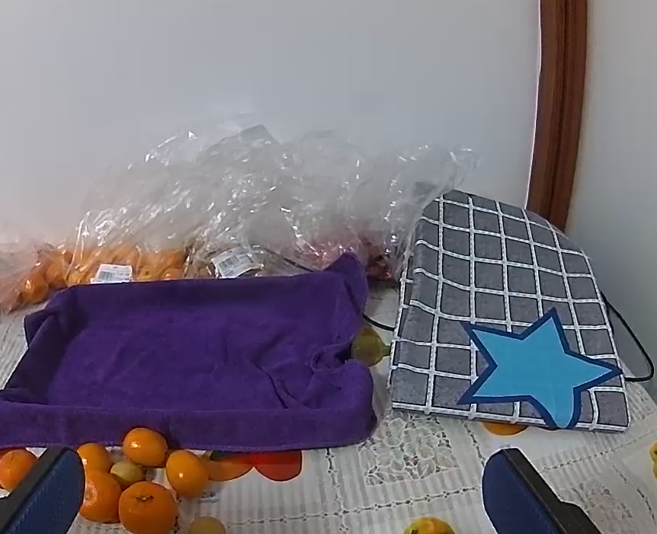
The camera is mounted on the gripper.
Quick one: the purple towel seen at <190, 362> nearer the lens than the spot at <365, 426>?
Nope

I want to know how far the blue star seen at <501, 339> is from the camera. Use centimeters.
44.7 centimeters

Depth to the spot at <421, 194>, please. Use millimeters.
533 millimeters

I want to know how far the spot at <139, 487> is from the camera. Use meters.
0.284 meters

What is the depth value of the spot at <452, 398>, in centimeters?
38.2 centimeters

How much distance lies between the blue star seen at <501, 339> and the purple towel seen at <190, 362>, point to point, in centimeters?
31.4 centimeters

